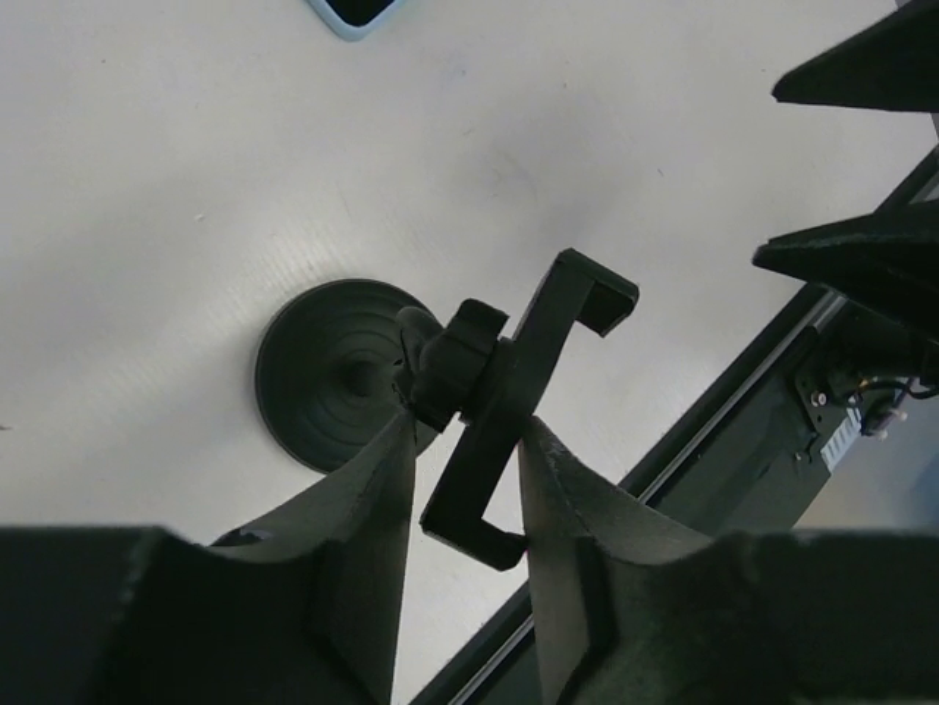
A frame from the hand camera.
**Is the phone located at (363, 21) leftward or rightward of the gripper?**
Left

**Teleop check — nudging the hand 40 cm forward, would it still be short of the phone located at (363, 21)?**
No

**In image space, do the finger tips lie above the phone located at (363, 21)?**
No

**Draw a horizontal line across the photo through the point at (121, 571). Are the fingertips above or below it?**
Above

